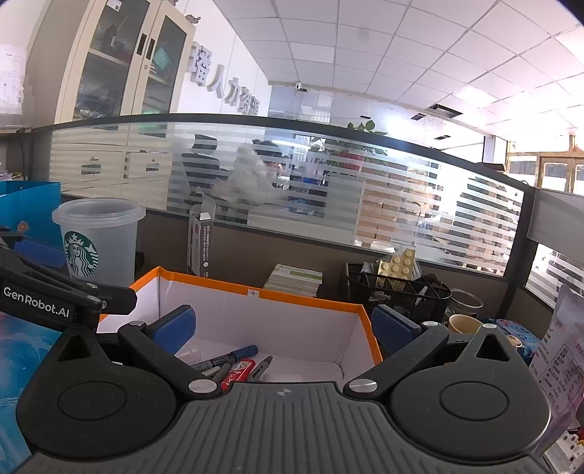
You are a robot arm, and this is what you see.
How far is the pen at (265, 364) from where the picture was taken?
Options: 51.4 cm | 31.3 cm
31.3 cm
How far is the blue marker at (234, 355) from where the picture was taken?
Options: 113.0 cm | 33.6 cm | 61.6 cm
33.6 cm
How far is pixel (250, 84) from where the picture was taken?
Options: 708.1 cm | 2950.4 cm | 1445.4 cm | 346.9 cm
346.9 cm
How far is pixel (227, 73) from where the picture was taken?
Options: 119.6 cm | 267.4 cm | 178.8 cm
267.4 cm
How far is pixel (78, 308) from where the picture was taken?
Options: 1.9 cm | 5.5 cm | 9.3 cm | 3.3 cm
9.3 cm
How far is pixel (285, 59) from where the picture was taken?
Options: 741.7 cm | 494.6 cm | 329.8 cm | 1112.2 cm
329.8 cm
